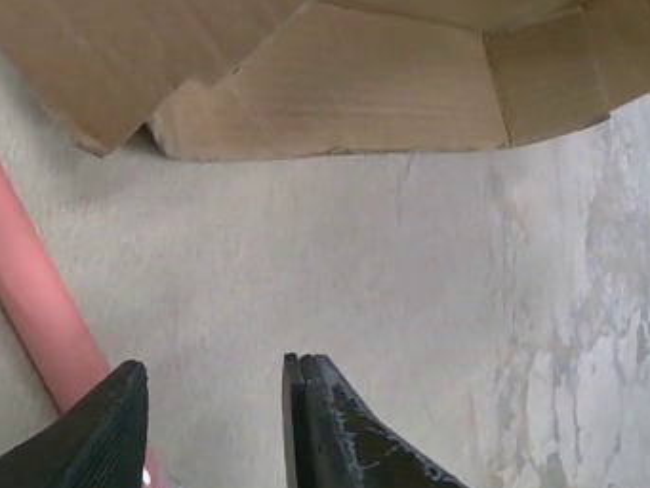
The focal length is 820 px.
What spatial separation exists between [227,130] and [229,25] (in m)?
0.080

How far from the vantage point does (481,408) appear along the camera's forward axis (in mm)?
281

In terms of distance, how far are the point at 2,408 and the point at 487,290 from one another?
192 millimetres

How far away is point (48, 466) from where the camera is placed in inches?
3.70

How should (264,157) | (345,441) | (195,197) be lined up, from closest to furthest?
1. (345,441)
2. (195,197)
3. (264,157)

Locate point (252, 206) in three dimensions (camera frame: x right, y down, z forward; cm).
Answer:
(-1.9, -0.9, 20.7)

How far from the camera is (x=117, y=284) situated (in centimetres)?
17.0

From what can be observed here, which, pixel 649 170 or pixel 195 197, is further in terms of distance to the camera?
pixel 649 170

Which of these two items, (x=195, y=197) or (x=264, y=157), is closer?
(x=195, y=197)

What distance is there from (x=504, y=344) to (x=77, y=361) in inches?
7.41

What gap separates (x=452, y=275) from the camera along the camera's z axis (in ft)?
0.919

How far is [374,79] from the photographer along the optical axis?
0.261 meters

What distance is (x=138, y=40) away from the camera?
5.22 inches

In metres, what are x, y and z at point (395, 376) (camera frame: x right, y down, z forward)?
(0.020, 0.039, 0.245)

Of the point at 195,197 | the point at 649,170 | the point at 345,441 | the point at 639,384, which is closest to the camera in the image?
the point at 345,441

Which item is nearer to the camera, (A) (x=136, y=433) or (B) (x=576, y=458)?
(A) (x=136, y=433)

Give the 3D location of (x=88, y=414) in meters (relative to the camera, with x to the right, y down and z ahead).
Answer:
(-0.034, 0.024, 0.114)

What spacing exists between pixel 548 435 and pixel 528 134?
0.379 ft

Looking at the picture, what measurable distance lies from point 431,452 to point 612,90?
154 mm

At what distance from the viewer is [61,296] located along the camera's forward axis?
0.149m

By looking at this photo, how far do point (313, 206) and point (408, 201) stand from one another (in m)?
0.049

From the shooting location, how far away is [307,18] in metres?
0.236

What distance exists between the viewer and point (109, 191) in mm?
172
